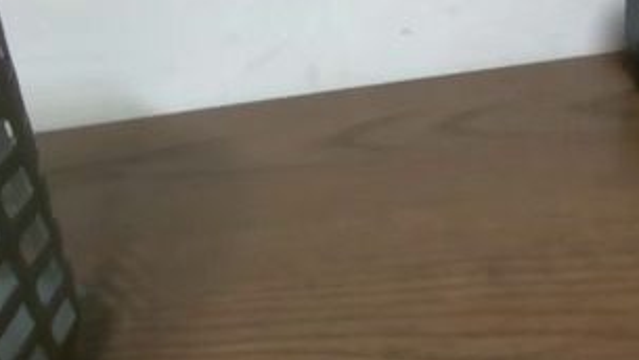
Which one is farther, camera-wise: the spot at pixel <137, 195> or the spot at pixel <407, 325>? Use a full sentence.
Between the spot at pixel <137, 195> and the spot at pixel <407, 325>, the object deeper in the scene is the spot at pixel <137, 195>.
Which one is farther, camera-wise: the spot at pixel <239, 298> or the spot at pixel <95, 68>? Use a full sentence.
Between the spot at pixel <239, 298> and the spot at pixel <95, 68>, the object deeper in the scene is the spot at pixel <95, 68>.
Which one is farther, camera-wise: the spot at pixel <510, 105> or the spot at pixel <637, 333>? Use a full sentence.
Between the spot at pixel <510, 105> and the spot at pixel <637, 333>, the object deeper in the scene is the spot at pixel <510, 105>.
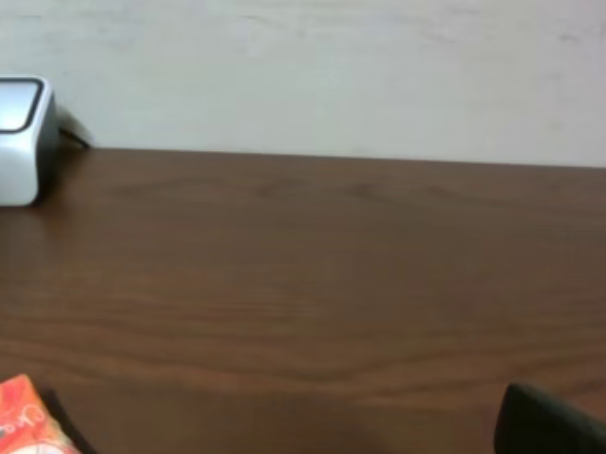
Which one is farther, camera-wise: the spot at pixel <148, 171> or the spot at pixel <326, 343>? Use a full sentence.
Between the spot at pixel <148, 171> and the spot at pixel <326, 343>, the object deeper in the scene is the spot at pixel <148, 171>.
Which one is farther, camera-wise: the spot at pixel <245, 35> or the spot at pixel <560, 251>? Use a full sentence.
Between the spot at pixel <245, 35> and the spot at pixel <560, 251>, the object deeper in the scene is the spot at pixel <245, 35>.
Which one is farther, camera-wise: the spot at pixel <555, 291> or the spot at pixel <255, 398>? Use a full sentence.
Between the spot at pixel <555, 291> and the spot at pixel <255, 398>, the object deeper in the scene is the spot at pixel <555, 291>.
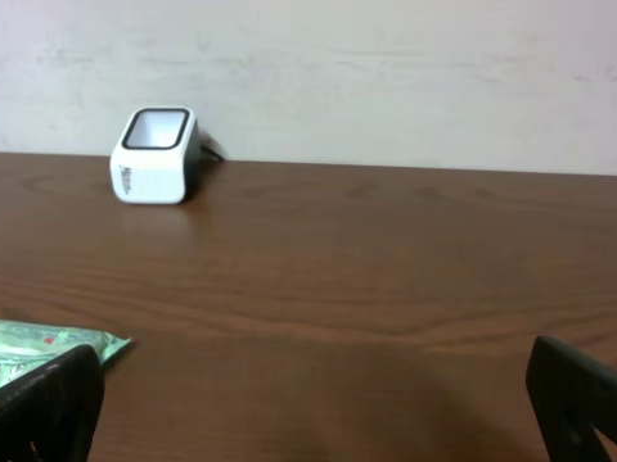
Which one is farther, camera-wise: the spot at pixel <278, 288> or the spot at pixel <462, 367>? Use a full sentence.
Between the spot at pixel <278, 288> and the spot at pixel <462, 367>, the object deeper in the scene is the spot at pixel <278, 288>.
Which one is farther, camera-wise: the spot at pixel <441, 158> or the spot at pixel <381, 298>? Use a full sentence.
Between the spot at pixel <441, 158> and the spot at pixel <381, 298>, the object deeper in the scene is the spot at pixel <441, 158>.
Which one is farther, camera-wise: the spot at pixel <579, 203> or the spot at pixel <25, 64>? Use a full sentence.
Between the spot at pixel <579, 203> and the spot at pixel <25, 64>, the object deeper in the scene is the spot at pixel <25, 64>.
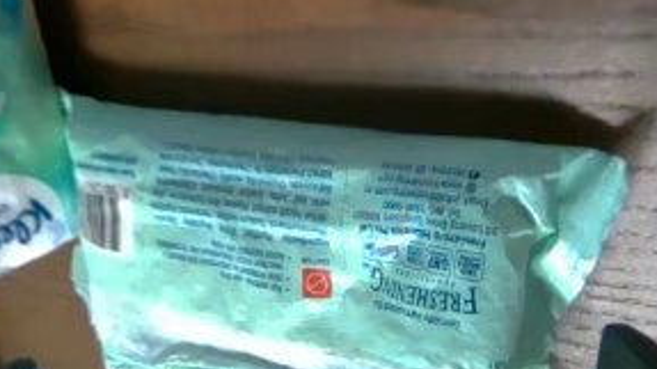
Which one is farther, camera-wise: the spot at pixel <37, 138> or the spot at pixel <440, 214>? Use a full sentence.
Between the spot at pixel <37, 138> and the spot at pixel <440, 214>, the object deeper in the scene is the spot at pixel <37, 138>.
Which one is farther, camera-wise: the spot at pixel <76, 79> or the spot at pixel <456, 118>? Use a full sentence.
Between the spot at pixel <76, 79> and the spot at pixel <456, 118>, the object deeper in the scene is the spot at pixel <76, 79>.
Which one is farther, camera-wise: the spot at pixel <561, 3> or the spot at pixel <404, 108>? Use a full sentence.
Between the spot at pixel <561, 3> and the spot at pixel <404, 108>, the object deeper in the scene is the spot at pixel <404, 108>.
